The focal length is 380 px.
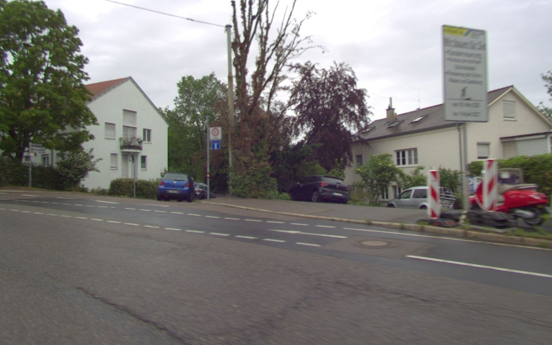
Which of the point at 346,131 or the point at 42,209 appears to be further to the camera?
the point at 346,131

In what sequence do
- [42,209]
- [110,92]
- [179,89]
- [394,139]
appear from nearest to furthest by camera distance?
[42,209] < [394,139] < [110,92] < [179,89]

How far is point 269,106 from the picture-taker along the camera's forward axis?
19523 mm

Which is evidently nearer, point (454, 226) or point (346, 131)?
point (454, 226)

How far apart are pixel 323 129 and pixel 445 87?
23.7 meters

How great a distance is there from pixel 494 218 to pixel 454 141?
18627 millimetres

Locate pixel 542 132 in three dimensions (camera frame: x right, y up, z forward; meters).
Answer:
(19.16, 2.76, 26.53)

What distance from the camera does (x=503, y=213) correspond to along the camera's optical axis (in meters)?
7.84

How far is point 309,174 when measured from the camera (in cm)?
2478

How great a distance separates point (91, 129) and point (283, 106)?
19.6 metres

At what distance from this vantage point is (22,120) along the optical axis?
23.6 meters

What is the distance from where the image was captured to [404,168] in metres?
28.8

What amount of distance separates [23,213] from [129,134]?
1020 inches

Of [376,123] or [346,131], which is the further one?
[376,123]

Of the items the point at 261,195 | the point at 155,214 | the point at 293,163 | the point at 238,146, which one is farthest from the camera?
the point at 293,163

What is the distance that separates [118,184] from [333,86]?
1828 cm

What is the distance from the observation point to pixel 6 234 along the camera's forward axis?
847 cm

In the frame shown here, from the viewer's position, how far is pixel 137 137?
37217mm

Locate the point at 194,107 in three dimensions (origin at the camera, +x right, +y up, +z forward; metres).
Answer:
(-10.95, 8.53, 50.57)

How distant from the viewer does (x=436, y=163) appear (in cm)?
2570

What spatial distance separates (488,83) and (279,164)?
14.5 m

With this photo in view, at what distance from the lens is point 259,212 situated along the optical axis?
12.1 m

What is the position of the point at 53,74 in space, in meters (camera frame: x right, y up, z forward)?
(-15.10, 6.46, 25.64)
